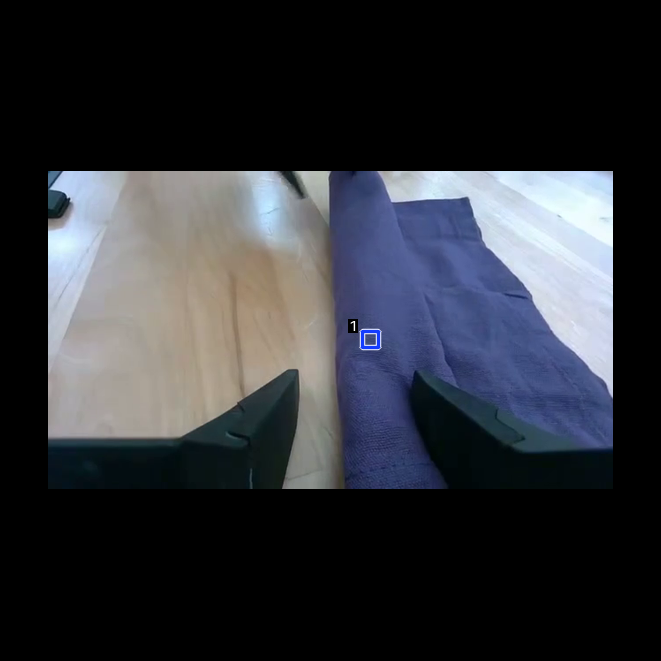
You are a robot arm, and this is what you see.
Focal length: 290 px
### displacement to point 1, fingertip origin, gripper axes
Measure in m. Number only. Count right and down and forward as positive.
[+0.006, -0.011, +0.014]

